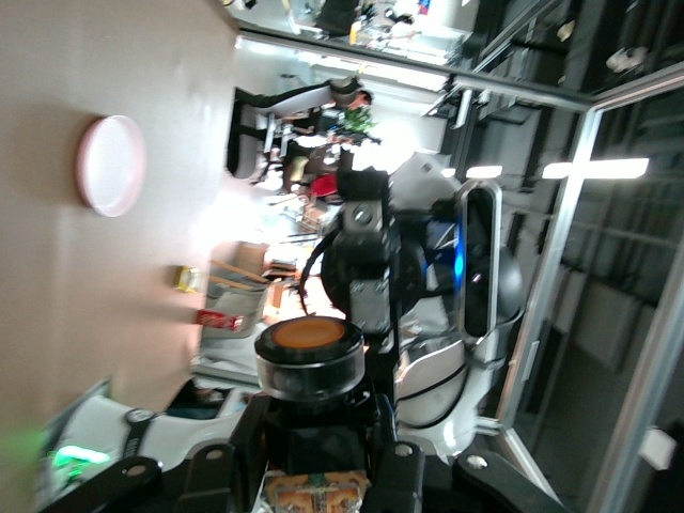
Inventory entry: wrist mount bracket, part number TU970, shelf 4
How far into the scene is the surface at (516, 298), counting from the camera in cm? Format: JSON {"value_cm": 37.9}
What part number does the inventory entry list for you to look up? TU970
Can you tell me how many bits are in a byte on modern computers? Eight bits
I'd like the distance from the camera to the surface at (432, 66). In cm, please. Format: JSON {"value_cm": 125.9}
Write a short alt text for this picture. A sideways wrist-camera view of a robot workspace, with a table, robot arms and a metal frame.
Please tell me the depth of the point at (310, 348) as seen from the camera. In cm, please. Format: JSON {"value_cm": 13.3}
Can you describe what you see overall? The view is turned on its side and shows a lab or workshop, with my black gripper hardware at the bottom and white robot arm parts around it. A tabletop on the left holds a round dish and a couple of small packaged items. A metal frame stands on the right, and people and bright lights are visible in the background.
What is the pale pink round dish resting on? It is resting on the brownish tabletop.
